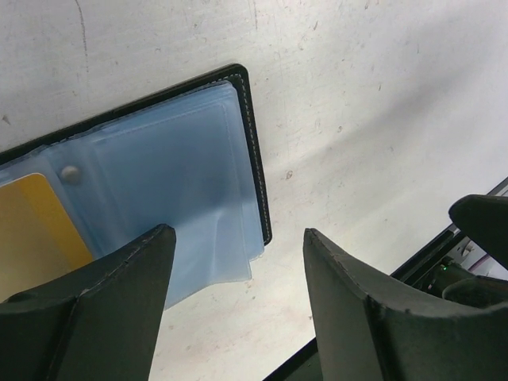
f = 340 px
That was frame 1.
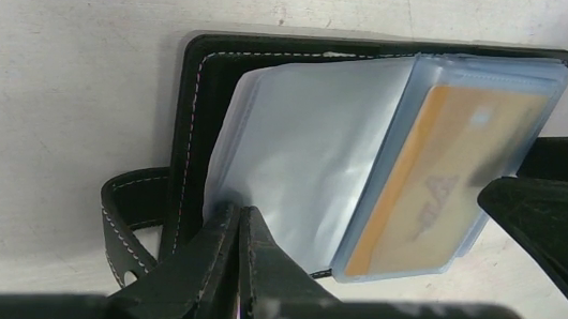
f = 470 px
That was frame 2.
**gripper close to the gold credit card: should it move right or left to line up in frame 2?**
Right

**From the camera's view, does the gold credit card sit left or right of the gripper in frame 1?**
Left

